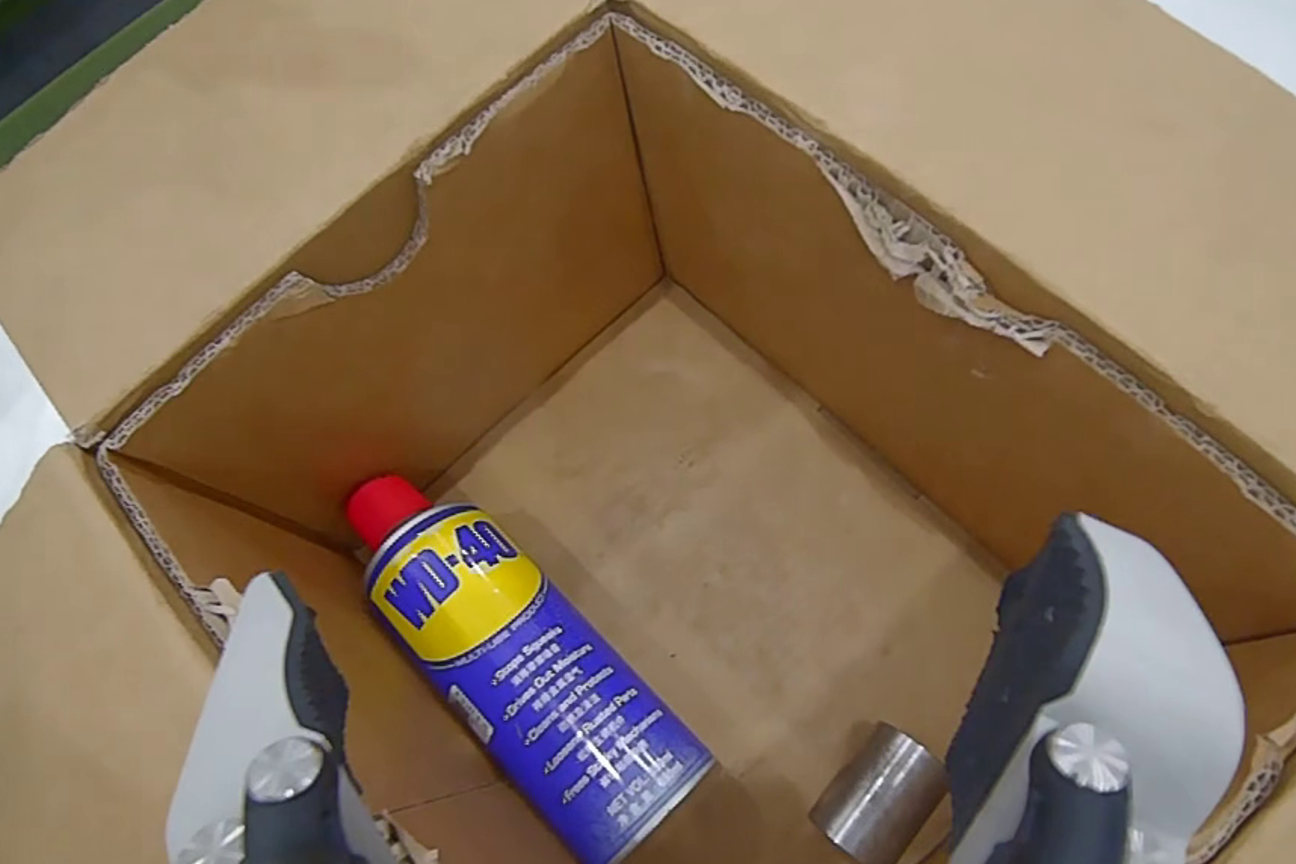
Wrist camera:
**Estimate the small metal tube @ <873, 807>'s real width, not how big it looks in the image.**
5 centimetres

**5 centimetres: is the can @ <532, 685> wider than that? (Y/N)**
Y

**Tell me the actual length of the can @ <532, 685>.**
16 centimetres

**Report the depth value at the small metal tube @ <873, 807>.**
28 centimetres

